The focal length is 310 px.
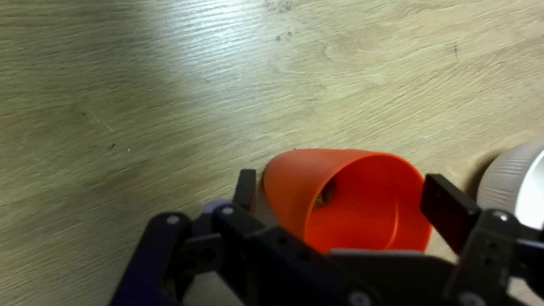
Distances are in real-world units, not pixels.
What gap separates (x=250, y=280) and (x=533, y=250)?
0.327 feet

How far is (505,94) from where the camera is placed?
358mm

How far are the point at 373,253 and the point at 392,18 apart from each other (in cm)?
27.5

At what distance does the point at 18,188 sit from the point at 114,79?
104 mm

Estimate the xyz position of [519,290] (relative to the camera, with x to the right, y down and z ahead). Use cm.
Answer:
(31.5, 17.5, 40.1)

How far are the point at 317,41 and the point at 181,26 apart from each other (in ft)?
0.386

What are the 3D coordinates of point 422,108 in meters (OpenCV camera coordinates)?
(0.153, -0.048, 0.324)

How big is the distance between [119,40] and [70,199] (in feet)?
0.410

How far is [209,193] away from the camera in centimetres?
26.6

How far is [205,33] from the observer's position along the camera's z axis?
252 mm

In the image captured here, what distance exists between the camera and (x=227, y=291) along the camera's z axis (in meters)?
0.280

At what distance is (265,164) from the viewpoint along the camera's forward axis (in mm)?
278

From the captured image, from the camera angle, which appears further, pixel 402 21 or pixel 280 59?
pixel 402 21

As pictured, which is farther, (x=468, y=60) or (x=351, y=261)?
(x=468, y=60)

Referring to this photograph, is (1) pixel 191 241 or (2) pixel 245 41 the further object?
(2) pixel 245 41

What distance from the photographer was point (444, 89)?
1.083 ft

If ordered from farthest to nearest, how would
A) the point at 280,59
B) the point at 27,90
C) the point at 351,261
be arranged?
the point at 280,59 → the point at 27,90 → the point at 351,261

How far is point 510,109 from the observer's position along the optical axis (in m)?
0.362

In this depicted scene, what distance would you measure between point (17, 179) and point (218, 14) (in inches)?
7.62

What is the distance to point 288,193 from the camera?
8.02 inches

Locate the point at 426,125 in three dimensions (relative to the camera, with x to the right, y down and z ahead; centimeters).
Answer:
(16.0, -3.0, 32.8)

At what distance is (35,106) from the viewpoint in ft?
0.728

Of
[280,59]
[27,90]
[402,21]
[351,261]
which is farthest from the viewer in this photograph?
[402,21]
